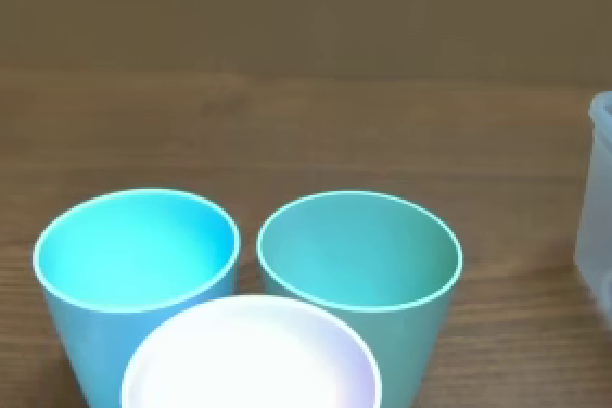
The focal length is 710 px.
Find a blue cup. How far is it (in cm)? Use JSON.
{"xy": [137, 252], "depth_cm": 30.2}
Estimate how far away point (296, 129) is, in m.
0.532
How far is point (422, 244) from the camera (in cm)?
28.6
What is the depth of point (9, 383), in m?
0.316
